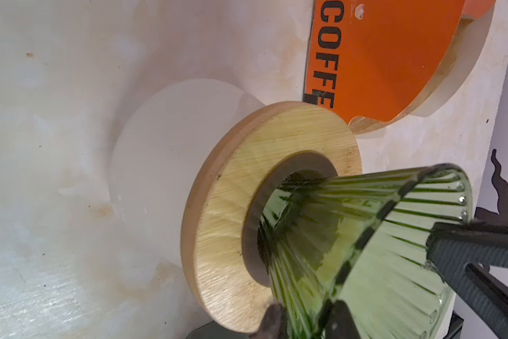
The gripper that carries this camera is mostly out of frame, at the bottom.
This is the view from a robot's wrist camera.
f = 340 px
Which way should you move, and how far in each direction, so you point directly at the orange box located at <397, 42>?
Right 2.5 in, then up 1.4 in

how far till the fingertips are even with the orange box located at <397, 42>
Around 6.3 in

